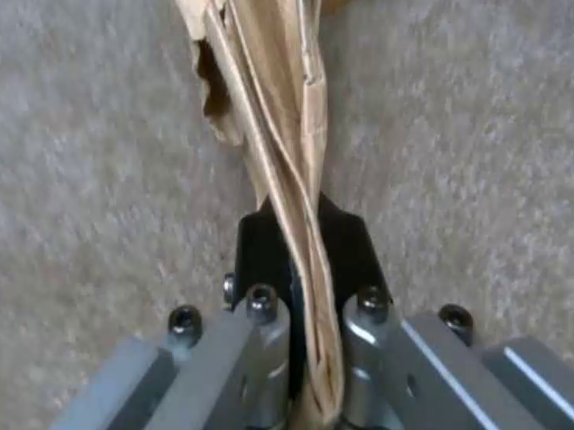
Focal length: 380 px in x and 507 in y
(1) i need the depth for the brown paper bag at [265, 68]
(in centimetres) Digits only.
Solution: 11.4
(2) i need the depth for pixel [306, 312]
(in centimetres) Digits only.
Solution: 10.0
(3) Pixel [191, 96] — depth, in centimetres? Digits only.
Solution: 18.6
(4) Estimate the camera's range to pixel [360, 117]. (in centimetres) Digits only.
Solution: 19.5
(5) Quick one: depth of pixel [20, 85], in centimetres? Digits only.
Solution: 17.4
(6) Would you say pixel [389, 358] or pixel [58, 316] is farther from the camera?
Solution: pixel [58, 316]
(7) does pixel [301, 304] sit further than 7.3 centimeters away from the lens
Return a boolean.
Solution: True
